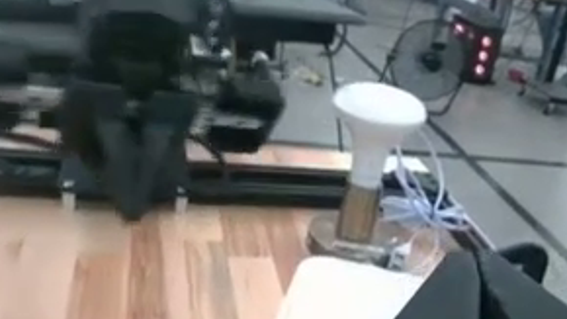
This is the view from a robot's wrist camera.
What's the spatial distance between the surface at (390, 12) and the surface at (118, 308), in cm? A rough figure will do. approximately 544 cm
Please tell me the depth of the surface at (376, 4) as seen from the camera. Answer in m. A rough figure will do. approximately 5.71 m
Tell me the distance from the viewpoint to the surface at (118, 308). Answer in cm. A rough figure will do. approximately 55 cm
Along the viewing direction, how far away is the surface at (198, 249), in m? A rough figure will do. approximately 0.65 m
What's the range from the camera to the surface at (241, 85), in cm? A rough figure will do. approximately 42 cm
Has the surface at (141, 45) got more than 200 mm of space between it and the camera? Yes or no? yes
